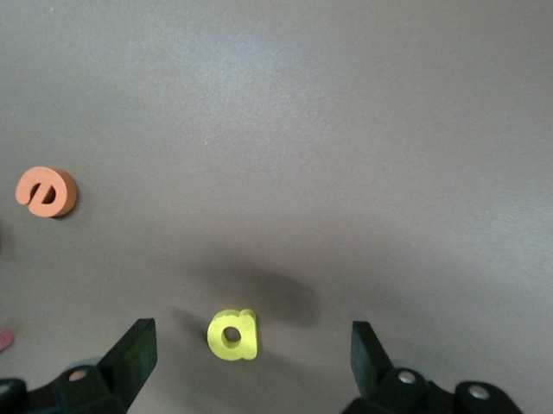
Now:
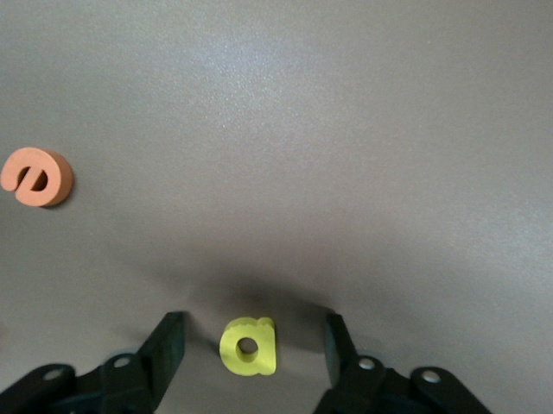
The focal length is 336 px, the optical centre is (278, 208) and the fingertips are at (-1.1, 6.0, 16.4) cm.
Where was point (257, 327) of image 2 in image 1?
[240, 317]
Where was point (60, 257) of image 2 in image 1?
[67, 260]
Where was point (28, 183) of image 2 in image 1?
[39, 197]
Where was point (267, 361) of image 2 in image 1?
[249, 347]
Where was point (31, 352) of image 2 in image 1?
[44, 344]
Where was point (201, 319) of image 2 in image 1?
[192, 311]
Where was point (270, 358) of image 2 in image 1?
[251, 344]
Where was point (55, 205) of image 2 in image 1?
[62, 216]
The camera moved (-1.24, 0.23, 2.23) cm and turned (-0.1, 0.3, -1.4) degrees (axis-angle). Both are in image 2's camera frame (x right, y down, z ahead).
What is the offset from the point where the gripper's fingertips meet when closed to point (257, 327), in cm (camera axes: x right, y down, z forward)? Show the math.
Same point in image 1: (240, 317)
Lens distortion: small
Corrected for the turn = (240, 317) rotated by (0.1, -0.3, 1.4) degrees = (236, 315)
Shift in x = 236 - 257 = -21 px
Pixels from centre = 236 - 278 = -42 px
Depth = (focal length * move right - pixels from centre * move ahead) / shift = (336 * (-1.24) - (-42) * 2.23) / (-21) = (-416.64 - (-93.66)) / (-21) = -322.98 / (-21) = 15.4 cm
Right of the camera = (x - centre x) * depth / focal length = (257 - 278) * 15.4 / 336 = -1.0 cm
Down from the camera = (y - centre y) * depth / focal length = (327 - 208) * 15.4 / 336 = 5.5 cm
From the fingertips = (right, down, depth) - fingertips = (-1.0, 5.5, 15.4) - (-1.1, 6.0, 16.4) = (0.1, -0.5, -1.0) cm
Between the fingers? yes
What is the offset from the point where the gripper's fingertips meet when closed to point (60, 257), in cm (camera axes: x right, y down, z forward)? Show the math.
Same point in image 1: (67, 260)
Lens distortion: small
Corrected for the turn = (67, 260) rotated by (0.1, -0.3, 1.4) degrees = (63, 254)
Shift in x = 63 - 60 = 3 px, too small to triangulate
Estimated depth ≈ 15.5 cm
Right of the camera = (x - centre x) * depth / focal length = (60 - 278) * 15.5 / 336 = -10.1 cm
Down from the camera = (y - centre y) * depth / focal length = (257 - 208) * 15.5 / 336 = 2.3 cm
From the fingertips = (right, down, depth) - fingertips = (-10.1, 2.3, 15.5) - (-1.1, 6.0, 16.4) = (-9.0, -3.7, -0.9) cm
Between the fingers? no
